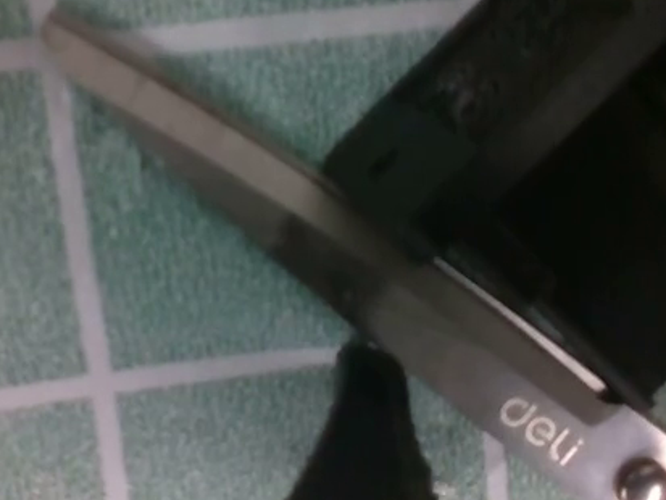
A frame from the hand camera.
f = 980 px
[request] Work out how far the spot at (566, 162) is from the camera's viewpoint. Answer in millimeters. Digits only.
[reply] 113
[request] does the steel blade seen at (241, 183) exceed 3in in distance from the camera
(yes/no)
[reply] yes
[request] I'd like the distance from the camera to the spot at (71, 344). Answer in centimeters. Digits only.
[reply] 11.4
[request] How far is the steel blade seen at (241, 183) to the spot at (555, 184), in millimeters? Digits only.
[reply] 36
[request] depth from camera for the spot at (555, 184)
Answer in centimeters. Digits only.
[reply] 11.3
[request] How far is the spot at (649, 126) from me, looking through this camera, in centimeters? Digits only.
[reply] 11.4
